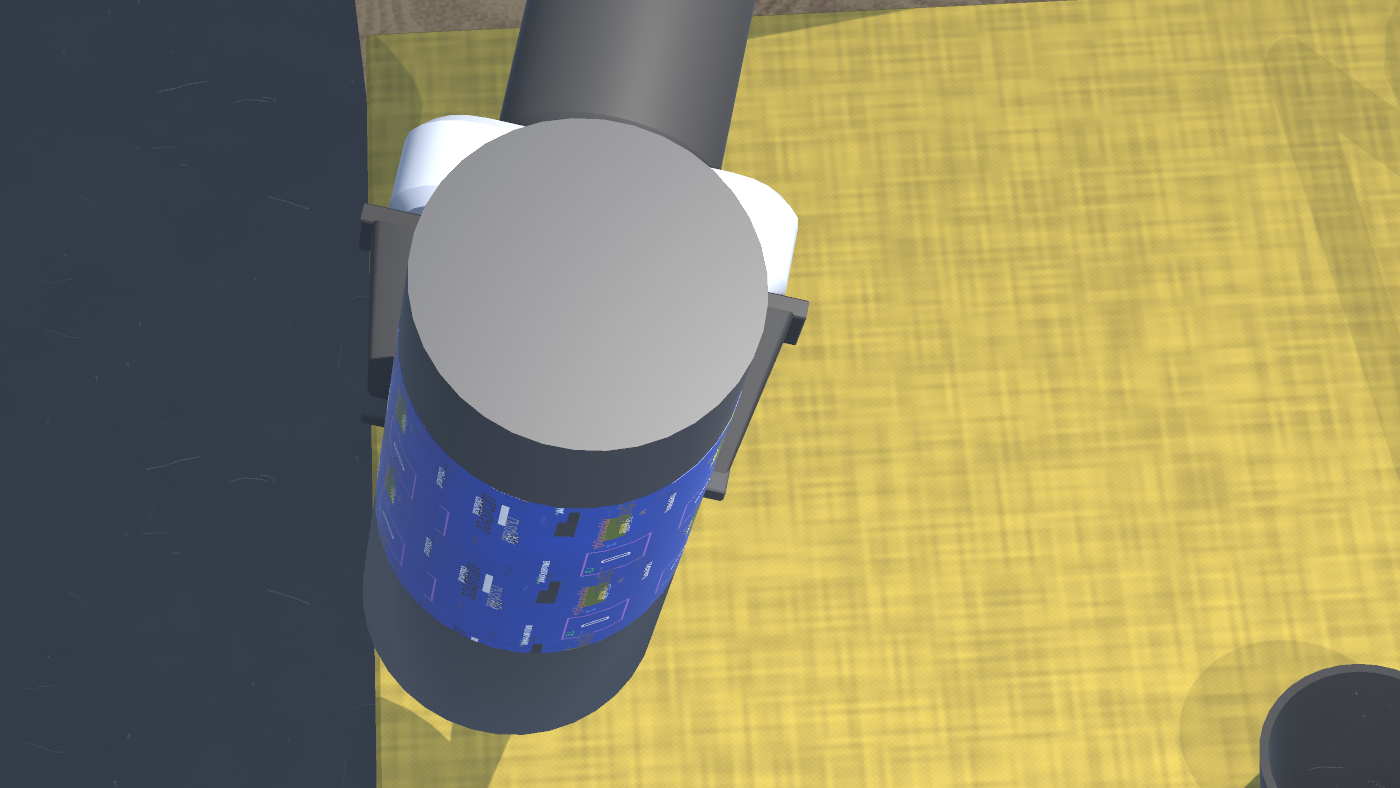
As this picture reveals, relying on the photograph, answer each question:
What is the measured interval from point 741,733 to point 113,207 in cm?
115.0

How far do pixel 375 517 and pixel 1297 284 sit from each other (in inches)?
19.68

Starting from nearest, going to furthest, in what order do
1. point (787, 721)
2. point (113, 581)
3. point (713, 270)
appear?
point (713, 270) < point (787, 721) < point (113, 581)

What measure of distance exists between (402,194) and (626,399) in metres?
0.19

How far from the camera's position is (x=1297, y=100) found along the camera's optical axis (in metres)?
1.51

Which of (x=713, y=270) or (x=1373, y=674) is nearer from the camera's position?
(x=713, y=270)

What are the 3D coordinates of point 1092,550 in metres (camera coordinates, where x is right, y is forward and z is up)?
(0.141, 1.391, -0.056)

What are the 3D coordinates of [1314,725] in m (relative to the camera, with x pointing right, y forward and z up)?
(0.204, 1.284, -0.110)

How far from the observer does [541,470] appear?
0.94 metres

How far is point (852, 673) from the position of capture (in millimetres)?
1362

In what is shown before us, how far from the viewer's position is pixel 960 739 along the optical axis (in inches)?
53.02

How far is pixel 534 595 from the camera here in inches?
40.18

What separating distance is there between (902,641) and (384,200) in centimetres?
27.6

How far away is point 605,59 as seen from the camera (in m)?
1.10

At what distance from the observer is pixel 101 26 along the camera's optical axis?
249.3cm

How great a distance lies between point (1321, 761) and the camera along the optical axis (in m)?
1.30

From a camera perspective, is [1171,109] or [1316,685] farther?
[1171,109]
